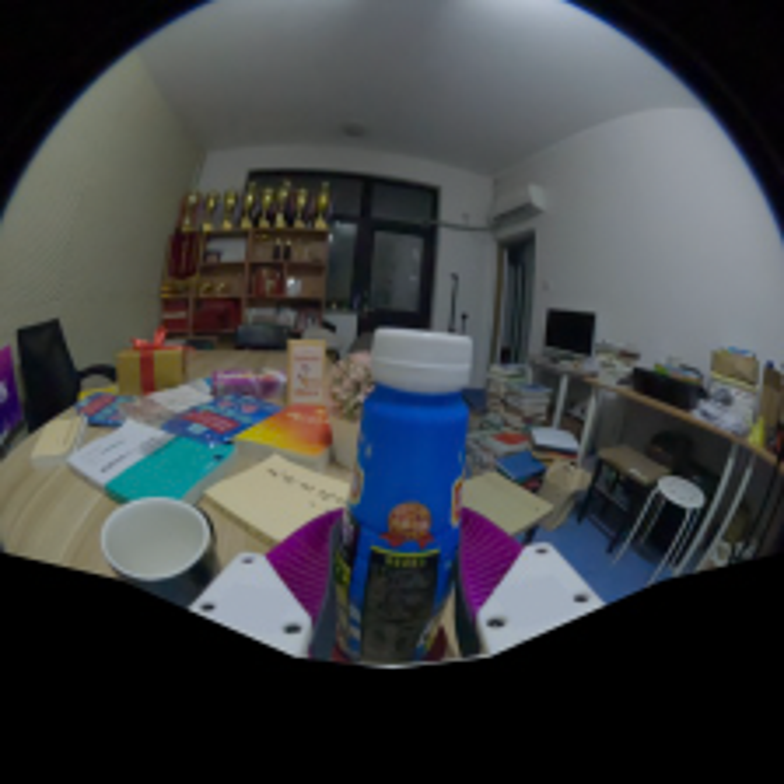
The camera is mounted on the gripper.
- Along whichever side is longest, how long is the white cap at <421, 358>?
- At its longest, the white cap at <421, 358> measures roughly 32 mm.
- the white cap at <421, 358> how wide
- Side to side, the width of the white cap at <421, 358> is about 19 mm.
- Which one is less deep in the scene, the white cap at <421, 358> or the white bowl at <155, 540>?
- Of the white cap at <421, 358> and the white bowl at <155, 540>, the lower depth value goes to the white cap.
